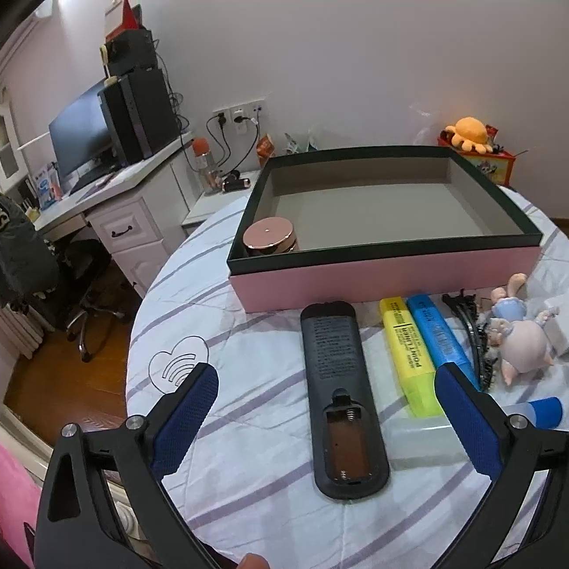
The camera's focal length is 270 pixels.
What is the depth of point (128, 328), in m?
1.161
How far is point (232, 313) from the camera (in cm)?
23.1
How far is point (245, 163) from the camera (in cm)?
112.8
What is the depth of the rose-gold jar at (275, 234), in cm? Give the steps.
Physical size ≈ 4.4 cm
Opposite edges: (242, 239), (294, 232)
Apparent size = √((294 - 242)² + (239 - 232)²) = 52 px
Distance from the camera = focal length · physical size / apparent size = 270 · 4.4 / 52 = 22.8 cm
